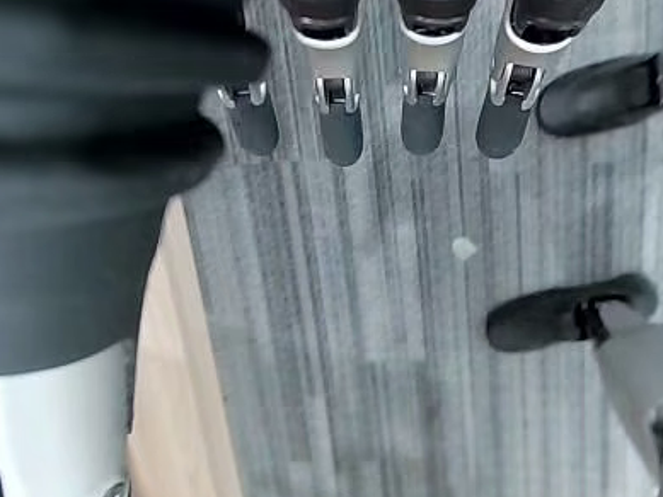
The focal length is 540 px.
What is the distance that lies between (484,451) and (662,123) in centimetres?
41.1

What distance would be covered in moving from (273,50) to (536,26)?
0.513 m

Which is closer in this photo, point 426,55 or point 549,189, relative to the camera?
point 426,55

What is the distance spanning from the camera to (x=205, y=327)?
2.185ft

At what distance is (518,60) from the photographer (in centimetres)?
13.2

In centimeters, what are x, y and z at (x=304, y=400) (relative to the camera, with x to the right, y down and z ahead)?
(-3.4, 19.6, 67.4)

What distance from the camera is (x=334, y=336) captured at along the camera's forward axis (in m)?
0.651

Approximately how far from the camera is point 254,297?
2.162ft

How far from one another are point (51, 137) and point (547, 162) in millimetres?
567

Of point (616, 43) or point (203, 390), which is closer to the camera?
point (616, 43)

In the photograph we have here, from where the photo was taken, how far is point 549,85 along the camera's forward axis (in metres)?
0.534

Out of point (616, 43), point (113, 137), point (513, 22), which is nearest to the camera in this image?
point (113, 137)

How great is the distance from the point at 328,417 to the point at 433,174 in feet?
1.088

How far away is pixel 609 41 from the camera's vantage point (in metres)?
0.520

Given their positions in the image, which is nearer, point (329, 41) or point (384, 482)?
point (329, 41)

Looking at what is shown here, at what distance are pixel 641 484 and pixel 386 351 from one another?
1.089 ft

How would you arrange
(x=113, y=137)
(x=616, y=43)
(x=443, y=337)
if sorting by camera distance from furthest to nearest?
(x=443, y=337) > (x=616, y=43) > (x=113, y=137)

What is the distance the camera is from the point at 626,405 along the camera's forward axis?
0.391 metres

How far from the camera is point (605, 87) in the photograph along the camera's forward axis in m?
0.516

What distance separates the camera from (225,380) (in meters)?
0.688

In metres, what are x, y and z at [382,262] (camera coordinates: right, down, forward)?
(0.061, 0.018, 0.619)

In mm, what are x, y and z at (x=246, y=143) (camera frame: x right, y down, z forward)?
(-28, -34, 175)

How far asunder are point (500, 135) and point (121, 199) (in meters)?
0.129
